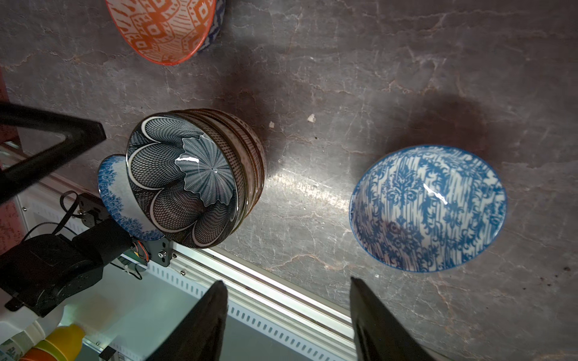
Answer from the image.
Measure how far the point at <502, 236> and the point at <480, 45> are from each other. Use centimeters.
18.4
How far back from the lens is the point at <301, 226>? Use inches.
11.1
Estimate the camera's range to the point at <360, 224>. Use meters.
0.206
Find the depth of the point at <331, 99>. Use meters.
0.217
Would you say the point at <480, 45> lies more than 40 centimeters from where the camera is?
No
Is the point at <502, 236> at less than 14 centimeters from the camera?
No
